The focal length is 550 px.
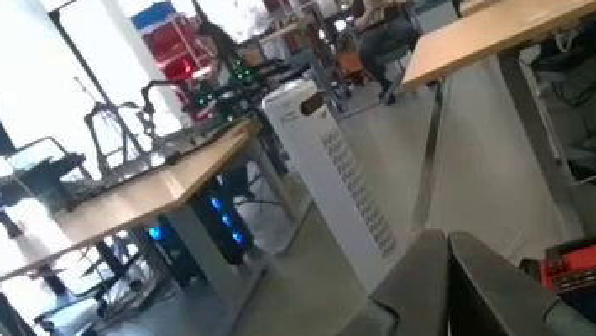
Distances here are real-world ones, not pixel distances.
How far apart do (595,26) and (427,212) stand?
1096mm

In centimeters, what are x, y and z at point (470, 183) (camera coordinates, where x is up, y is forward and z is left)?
(-7.7, 250.5, -82.7)

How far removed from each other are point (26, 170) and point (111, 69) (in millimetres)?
865

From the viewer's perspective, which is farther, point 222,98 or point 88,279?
point 88,279

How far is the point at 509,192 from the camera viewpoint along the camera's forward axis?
223.6cm

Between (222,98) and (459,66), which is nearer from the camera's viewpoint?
(459,66)

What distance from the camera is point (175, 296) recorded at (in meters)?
3.192

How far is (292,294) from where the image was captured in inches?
98.87

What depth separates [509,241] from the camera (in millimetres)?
1917

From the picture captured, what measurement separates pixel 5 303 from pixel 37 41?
2054mm

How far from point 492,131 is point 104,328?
8.010 ft

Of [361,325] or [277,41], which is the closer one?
[361,325]

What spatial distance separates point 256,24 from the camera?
4847mm

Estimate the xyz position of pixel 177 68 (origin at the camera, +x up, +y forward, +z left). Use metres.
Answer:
(0.688, 3.921, 0.803)

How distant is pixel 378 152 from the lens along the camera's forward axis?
3.663 m

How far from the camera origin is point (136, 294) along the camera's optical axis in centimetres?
338.9

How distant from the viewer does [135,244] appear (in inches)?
132.75

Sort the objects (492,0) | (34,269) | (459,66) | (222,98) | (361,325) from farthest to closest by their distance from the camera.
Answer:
(222,98) → (34,269) → (492,0) → (459,66) → (361,325)

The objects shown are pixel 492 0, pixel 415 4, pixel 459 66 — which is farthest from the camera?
pixel 415 4

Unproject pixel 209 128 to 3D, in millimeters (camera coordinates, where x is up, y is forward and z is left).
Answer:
(213, 3045, 457)

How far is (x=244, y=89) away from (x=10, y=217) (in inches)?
58.05

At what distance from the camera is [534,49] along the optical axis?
1.988 metres

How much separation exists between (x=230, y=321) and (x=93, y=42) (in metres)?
2.134
